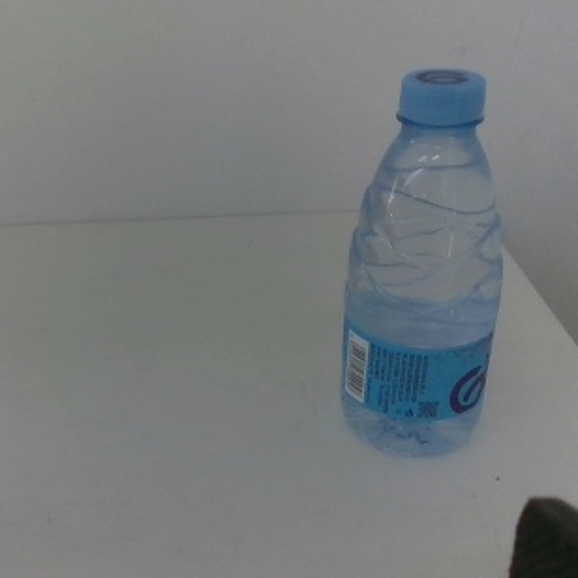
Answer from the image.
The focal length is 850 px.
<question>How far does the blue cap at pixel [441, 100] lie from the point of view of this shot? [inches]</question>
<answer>It's roughly 12.2 inches from the lens.</answer>
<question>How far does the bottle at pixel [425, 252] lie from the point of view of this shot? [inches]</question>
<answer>It's roughly 13.4 inches from the lens.</answer>
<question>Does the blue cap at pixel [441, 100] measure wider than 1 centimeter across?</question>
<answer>Yes</answer>
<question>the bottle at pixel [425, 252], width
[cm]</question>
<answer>Around 6.3 centimeters across.</answer>
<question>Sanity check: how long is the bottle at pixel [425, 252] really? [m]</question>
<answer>Roughly 0.168 meters.</answer>
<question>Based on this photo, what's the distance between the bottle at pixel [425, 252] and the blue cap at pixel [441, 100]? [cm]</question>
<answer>Looks like 6.1 centimeters.</answer>
